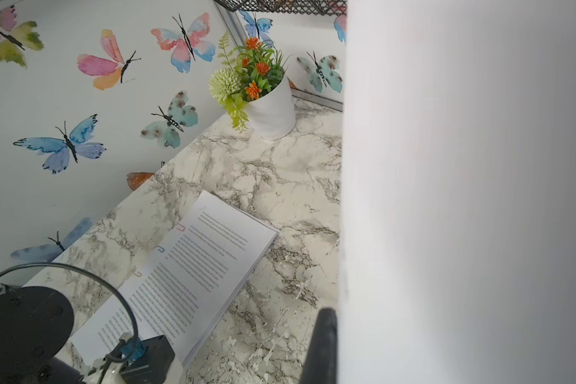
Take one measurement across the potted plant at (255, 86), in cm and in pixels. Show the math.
Physical span ≈ 15.6 cm
Edges: (211, 76), (291, 95)
Span in pixels = √((291 − 211)² + (95 − 76)²) = 82 px
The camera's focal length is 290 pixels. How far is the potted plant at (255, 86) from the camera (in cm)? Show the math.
Distance from the camera = focal length × physical span ÷ span in pixels = 290 × 15.6 ÷ 82 = 55.2 cm
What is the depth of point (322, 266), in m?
0.424
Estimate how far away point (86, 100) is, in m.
0.626
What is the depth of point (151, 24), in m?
0.663
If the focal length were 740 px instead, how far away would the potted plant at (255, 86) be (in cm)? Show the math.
Distance from the camera = focal length × physical span ÷ span in pixels = 740 × 15.6 ÷ 82 = 140.8 cm
